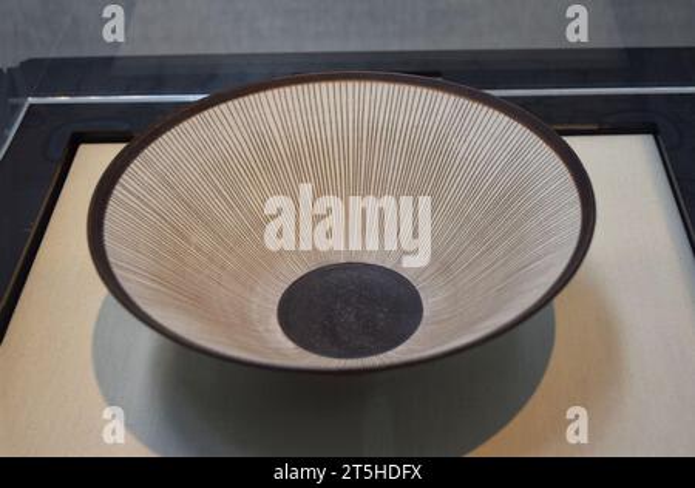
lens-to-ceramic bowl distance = 28 in.
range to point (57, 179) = 29 in.
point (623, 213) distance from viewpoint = 28 in.
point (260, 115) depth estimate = 28 in.
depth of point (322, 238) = 28 in.
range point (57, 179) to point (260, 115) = 5 in.
